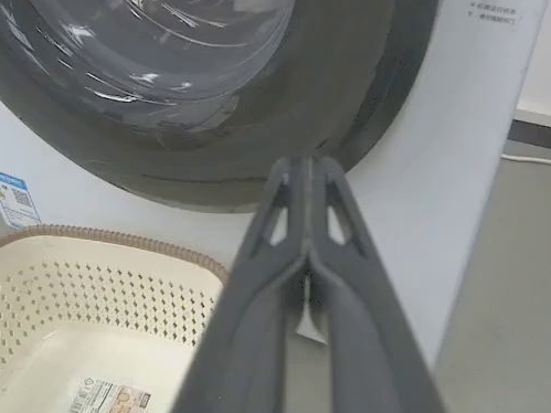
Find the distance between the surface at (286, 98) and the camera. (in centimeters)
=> 39.0
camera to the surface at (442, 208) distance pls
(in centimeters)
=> 43.9
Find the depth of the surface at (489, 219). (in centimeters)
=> 82.5
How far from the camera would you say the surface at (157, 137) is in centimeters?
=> 47.3
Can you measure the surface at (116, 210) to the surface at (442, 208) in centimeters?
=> 38.0
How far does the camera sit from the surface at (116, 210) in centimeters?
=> 64.1
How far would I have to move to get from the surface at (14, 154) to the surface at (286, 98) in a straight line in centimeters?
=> 41.9
